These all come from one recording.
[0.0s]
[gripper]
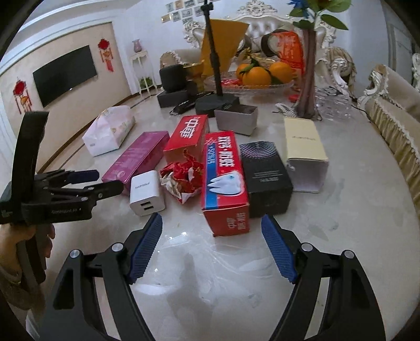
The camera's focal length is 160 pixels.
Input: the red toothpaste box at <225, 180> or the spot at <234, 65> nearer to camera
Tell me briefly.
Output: The red toothpaste box at <225, 180> is nearer the lens.
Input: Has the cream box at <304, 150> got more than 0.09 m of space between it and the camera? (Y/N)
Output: Y
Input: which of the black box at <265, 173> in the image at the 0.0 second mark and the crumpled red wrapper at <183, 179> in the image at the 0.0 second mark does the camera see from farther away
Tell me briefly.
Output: The crumpled red wrapper, it's more distant.
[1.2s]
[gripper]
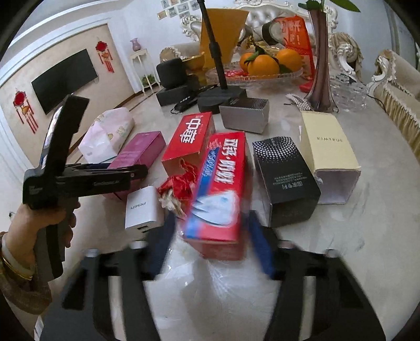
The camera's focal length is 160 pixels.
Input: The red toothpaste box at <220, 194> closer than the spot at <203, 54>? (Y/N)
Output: Y
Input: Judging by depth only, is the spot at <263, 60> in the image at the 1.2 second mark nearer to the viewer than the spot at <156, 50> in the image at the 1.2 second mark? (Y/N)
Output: Y
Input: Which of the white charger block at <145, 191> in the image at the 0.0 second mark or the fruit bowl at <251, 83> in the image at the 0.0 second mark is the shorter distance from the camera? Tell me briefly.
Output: the white charger block
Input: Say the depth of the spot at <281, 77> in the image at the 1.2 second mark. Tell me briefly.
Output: The depth is 0.297 m.
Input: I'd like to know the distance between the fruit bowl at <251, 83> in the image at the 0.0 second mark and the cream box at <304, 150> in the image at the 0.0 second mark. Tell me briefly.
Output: roughly 0.282 m
